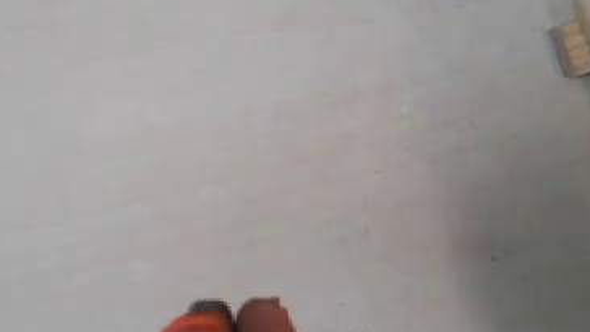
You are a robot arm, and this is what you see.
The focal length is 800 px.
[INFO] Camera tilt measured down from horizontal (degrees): 75 degrees
